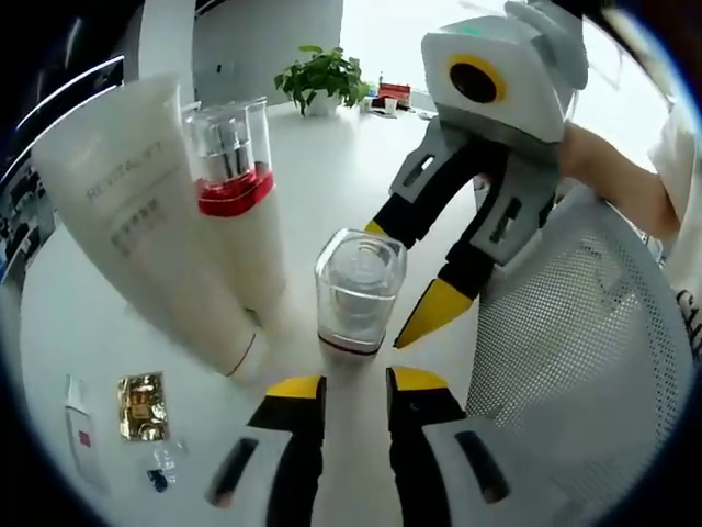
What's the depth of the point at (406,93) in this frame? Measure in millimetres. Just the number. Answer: 1214
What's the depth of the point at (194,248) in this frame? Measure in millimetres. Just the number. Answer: 75
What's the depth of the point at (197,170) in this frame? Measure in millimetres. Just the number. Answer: 74
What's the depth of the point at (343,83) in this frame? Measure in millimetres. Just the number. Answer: 681
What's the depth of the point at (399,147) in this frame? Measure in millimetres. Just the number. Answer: 553
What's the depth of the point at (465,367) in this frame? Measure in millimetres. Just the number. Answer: 165
